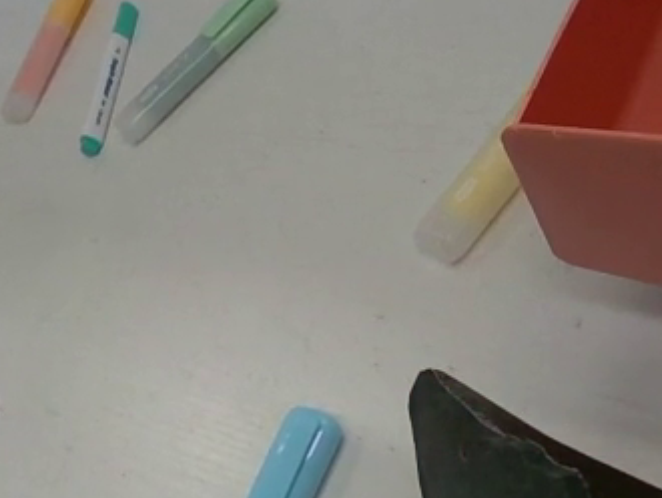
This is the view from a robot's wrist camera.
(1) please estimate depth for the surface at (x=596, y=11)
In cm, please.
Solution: I'd estimate 20.9 centimeters.
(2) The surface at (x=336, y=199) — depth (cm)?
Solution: Estimated at 37.4 centimeters.
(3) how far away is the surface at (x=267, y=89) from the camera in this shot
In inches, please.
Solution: 17.1 inches from the camera.
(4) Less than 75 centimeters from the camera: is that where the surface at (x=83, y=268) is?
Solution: Yes.
